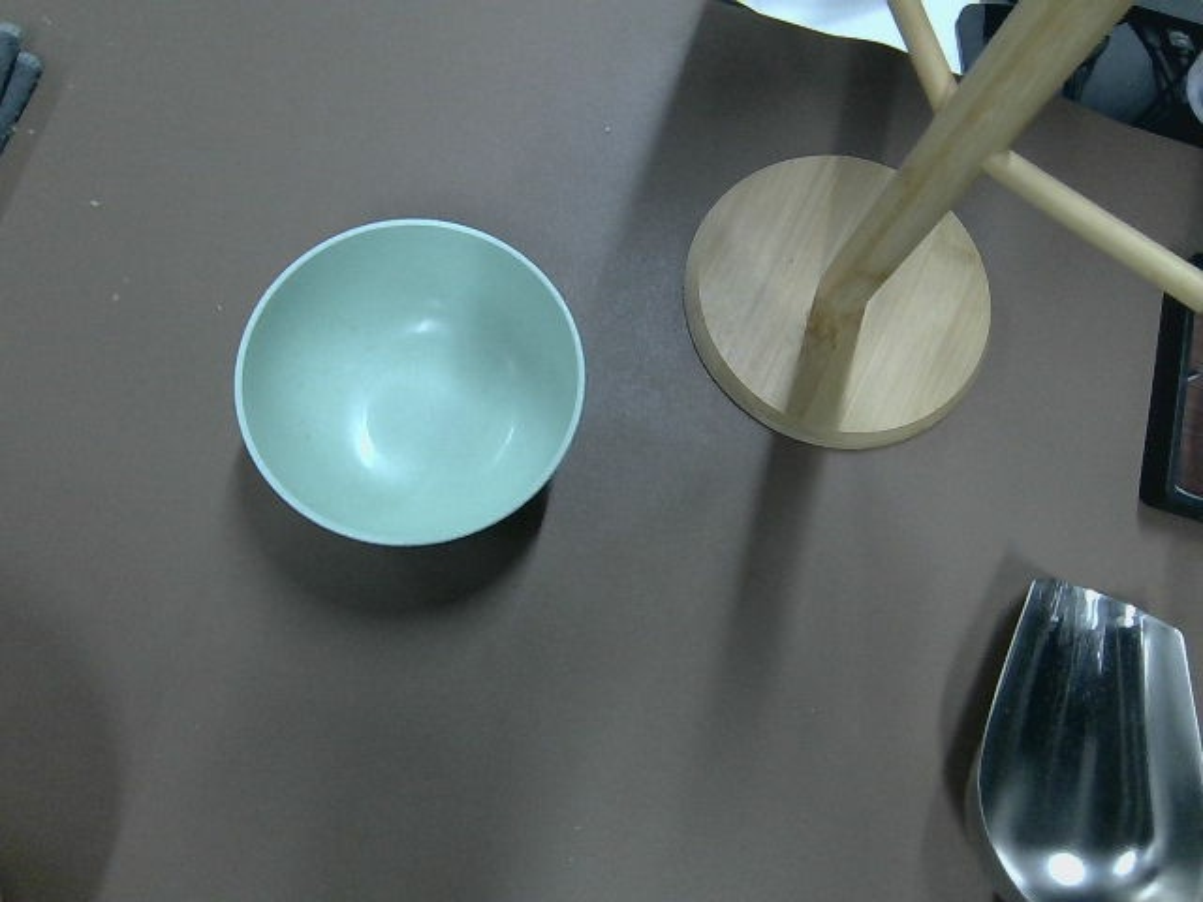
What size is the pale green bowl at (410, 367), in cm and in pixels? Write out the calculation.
Real size ~ 13.3 cm
Edges: (235, 382), (583, 382)
Size in pixels = 583 - 235 = 348 px
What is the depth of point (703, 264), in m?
0.41
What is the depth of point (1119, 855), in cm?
34.2
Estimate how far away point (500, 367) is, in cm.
38.6
